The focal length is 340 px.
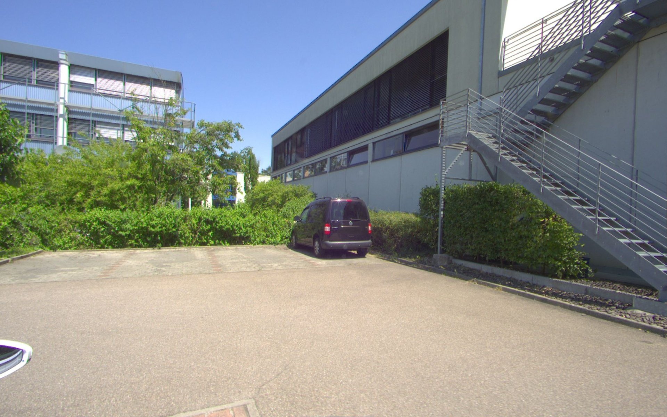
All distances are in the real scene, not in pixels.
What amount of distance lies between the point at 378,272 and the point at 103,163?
10.7m

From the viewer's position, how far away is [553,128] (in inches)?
346

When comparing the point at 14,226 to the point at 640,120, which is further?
the point at 14,226

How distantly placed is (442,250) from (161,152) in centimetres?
1023

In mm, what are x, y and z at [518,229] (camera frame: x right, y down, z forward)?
(3832, 295, 7079)

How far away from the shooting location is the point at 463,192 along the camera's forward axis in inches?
334

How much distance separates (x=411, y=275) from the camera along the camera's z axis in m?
8.26

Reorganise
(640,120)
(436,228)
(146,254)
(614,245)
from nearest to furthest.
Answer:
(614,245)
(640,120)
(436,228)
(146,254)

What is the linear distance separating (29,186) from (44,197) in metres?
0.89

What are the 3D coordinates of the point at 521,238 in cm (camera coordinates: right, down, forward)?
(385, 47, 701)

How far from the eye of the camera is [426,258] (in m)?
9.79

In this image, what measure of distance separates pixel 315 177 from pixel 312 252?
13.7 meters

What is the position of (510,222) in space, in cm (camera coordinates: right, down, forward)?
(375, 15, 725)

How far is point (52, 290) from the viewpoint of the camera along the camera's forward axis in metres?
6.16

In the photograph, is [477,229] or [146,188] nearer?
[477,229]

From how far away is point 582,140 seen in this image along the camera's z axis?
7.01 meters

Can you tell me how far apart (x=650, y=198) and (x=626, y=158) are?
156 cm

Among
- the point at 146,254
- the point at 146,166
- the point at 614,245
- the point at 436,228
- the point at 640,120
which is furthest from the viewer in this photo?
the point at 146,166

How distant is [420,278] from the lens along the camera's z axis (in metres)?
8.01

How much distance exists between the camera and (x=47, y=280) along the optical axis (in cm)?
694

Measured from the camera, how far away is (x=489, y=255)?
7.76 m

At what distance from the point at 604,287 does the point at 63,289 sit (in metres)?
9.63

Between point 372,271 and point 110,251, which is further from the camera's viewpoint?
point 110,251
